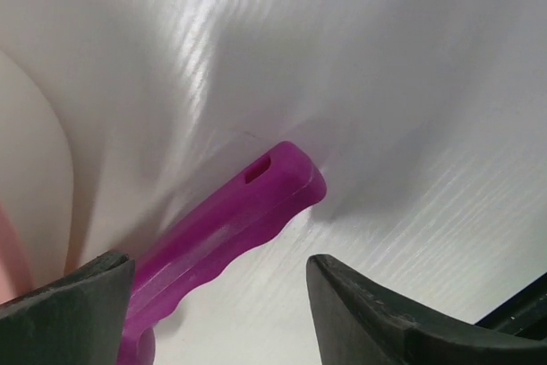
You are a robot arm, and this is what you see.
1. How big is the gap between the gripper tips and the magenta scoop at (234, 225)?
1.7 centimeters
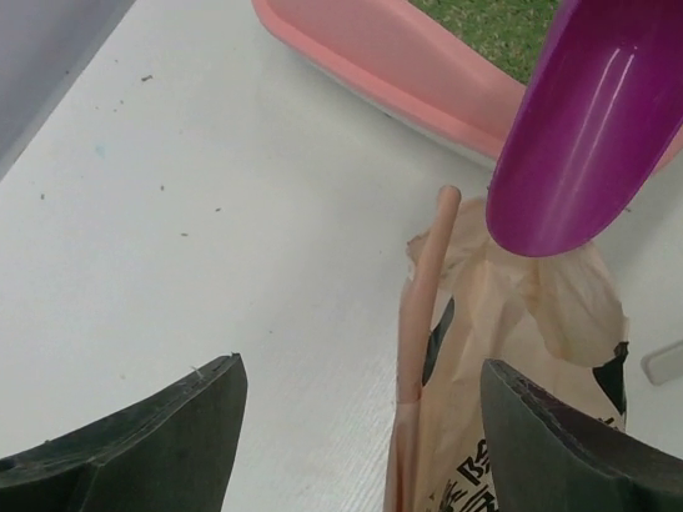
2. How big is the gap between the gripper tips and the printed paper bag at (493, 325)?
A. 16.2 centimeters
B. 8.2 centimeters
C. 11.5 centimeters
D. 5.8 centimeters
D
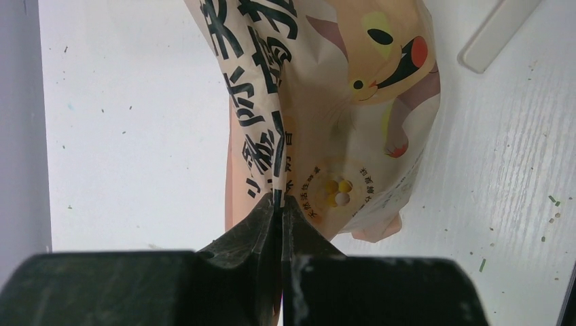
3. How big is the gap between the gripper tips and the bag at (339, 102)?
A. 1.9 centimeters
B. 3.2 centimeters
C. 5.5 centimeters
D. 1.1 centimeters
C
